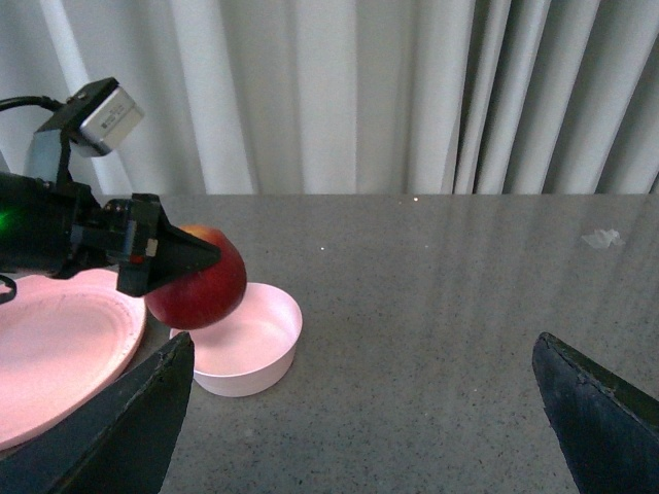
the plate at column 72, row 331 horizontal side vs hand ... Left.
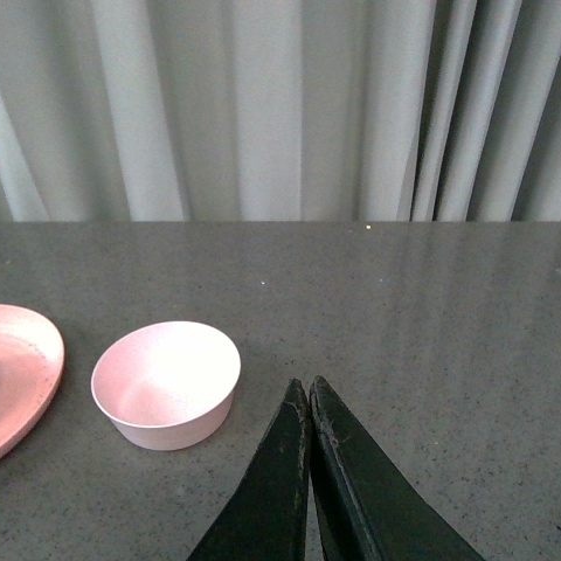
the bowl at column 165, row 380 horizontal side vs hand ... Left.
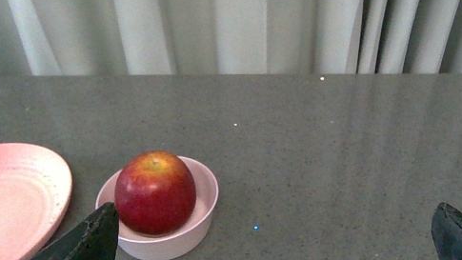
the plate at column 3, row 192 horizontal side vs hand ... Left.
